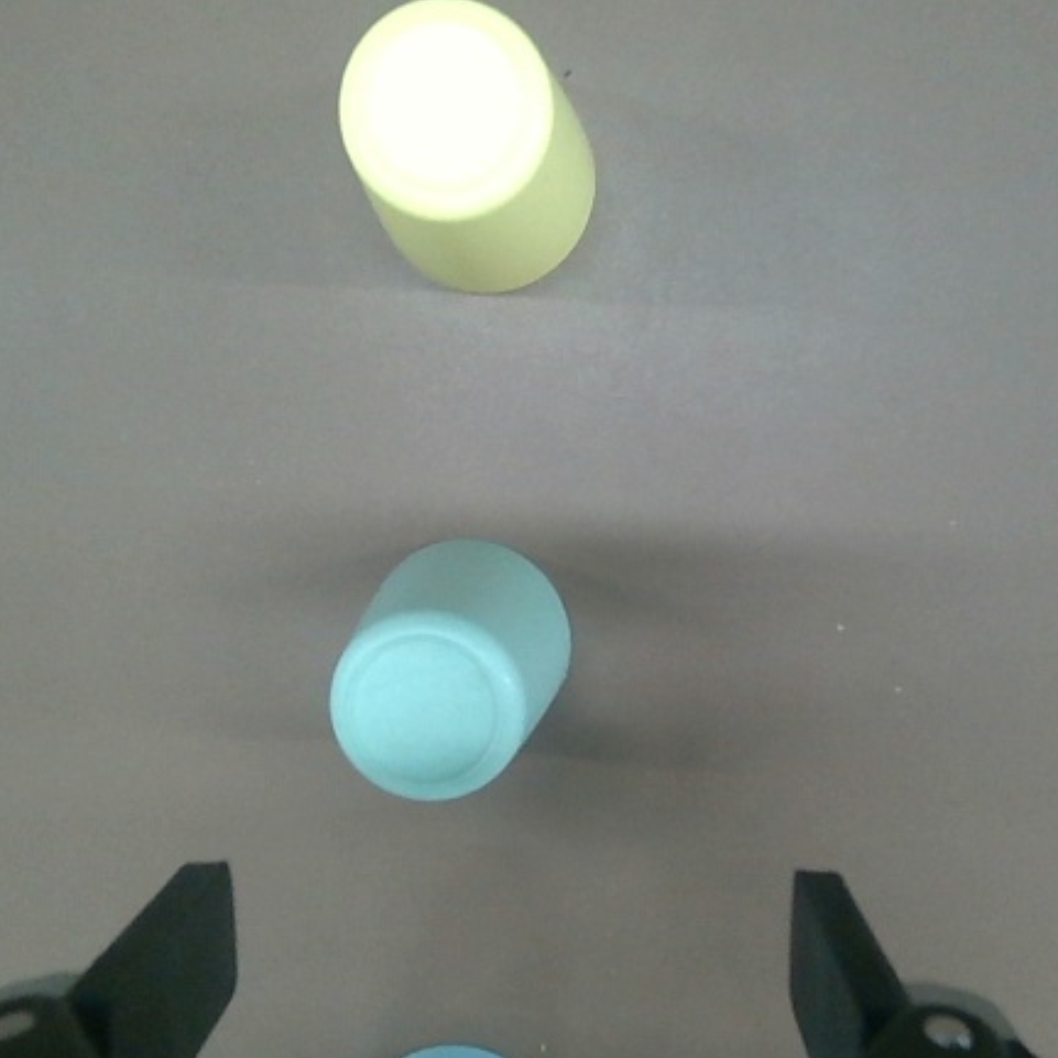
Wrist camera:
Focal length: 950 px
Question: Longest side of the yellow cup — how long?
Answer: I'd say 9.3 centimetres.

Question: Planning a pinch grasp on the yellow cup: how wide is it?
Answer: That'd be about 5.9 centimetres.

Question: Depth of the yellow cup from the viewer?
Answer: Roughly 24.8 centimetres.

